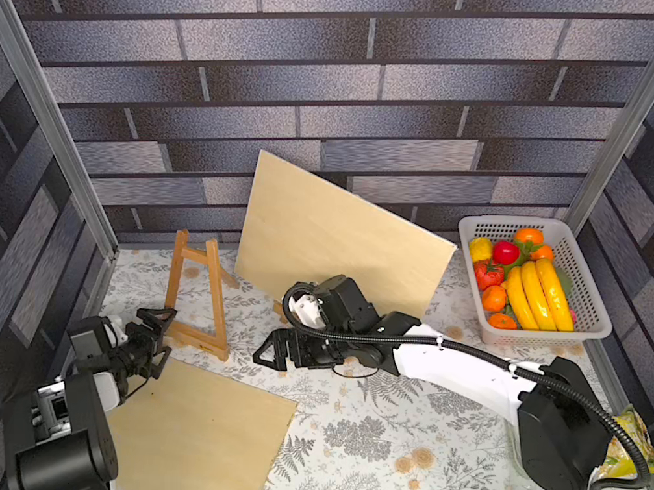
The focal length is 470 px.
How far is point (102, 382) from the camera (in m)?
0.674
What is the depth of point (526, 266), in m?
1.055
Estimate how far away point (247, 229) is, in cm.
105.3
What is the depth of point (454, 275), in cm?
118.0
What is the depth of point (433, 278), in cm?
82.9
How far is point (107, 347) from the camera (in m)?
0.795
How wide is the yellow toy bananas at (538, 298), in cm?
10.5
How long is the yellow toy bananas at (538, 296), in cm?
15.5
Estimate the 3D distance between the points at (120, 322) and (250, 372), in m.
0.279
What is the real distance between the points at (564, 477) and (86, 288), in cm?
109.1
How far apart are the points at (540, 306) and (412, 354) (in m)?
0.535
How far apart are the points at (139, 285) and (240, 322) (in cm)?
28.0
